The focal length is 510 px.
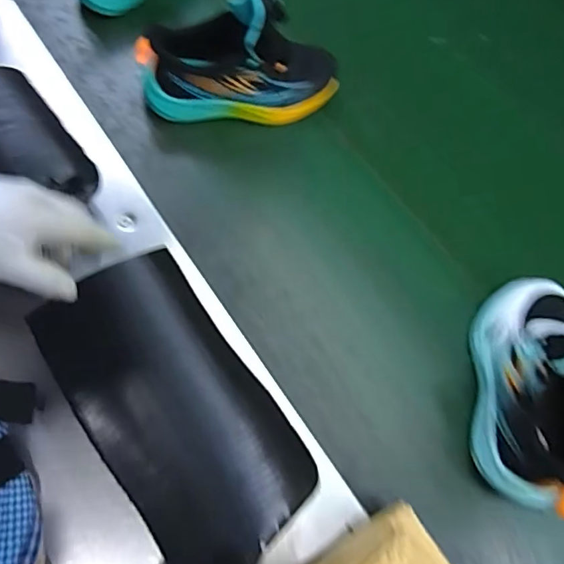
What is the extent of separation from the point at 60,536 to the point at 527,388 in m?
0.403

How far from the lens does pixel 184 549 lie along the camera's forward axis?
1.179 feet

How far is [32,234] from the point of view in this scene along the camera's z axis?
1.040ft

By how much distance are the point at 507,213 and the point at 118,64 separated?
47.8 cm

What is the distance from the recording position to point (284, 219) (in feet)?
1.935

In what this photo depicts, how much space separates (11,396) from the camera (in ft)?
1.245

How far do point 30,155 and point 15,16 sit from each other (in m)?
0.278

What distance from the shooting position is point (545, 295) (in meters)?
0.535

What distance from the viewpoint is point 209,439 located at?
0.374m

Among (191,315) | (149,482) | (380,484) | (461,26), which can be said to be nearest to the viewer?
(149,482)

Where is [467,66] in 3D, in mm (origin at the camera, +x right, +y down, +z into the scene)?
(223, -276, 686)

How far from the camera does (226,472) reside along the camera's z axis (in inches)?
14.65

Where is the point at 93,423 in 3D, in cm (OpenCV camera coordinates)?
(-14.5, 10.5, 37.0)

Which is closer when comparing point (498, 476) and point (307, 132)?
point (498, 476)

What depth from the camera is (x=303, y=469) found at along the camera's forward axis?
41.0 cm

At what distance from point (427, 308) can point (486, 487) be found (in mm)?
169

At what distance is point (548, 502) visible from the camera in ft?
1.588

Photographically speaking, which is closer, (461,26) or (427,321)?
(427,321)

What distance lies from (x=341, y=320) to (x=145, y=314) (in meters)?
0.247

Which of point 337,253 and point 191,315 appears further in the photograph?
point 337,253

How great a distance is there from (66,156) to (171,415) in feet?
0.811

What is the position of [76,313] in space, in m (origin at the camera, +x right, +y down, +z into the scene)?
(-0.165, 0.024, 0.378)

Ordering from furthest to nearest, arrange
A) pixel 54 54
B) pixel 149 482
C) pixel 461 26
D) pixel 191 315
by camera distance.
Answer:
pixel 461 26 > pixel 54 54 > pixel 191 315 > pixel 149 482
